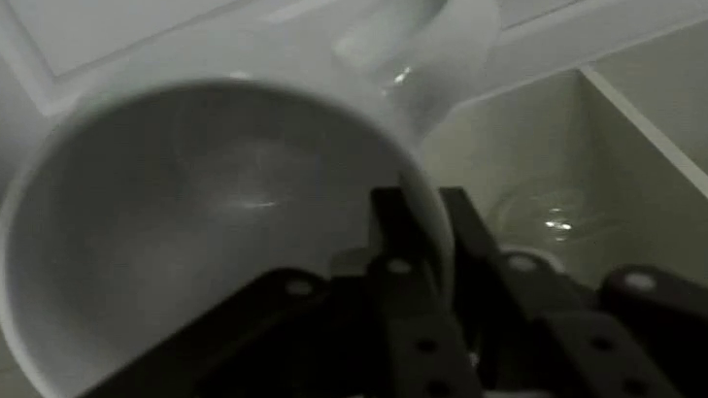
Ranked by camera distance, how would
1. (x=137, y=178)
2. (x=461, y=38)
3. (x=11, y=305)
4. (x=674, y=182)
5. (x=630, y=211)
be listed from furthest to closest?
(x=630, y=211) → (x=674, y=182) → (x=137, y=178) → (x=461, y=38) → (x=11, y=305)

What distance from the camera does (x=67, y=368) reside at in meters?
0.162

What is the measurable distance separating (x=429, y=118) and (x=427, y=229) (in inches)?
1.34

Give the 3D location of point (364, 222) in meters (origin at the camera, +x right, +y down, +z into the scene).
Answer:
(0.003, 0.007, 0.210)

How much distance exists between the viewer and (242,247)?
0.214 m

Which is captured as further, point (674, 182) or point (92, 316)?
point (674, 182)

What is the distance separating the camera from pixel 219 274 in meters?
0.209

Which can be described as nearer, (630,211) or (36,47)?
(630,211)

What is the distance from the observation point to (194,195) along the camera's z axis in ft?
0.696

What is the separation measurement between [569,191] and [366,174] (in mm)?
650

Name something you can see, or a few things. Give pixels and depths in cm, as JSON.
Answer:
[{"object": "handle", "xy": [465, 29], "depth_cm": 16.9}, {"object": "cup", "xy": [208, 214], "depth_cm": 21.4}]

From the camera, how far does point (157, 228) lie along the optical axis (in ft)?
0.666

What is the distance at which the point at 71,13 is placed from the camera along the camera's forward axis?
31.84 inches

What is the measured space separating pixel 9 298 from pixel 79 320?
2.8 centimetres

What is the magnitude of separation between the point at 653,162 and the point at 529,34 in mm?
333

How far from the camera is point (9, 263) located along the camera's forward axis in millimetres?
146

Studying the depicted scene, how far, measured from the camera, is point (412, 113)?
16.7 centimetres

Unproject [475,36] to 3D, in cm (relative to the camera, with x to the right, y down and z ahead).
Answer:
(2.9, -3.9, 17.1)
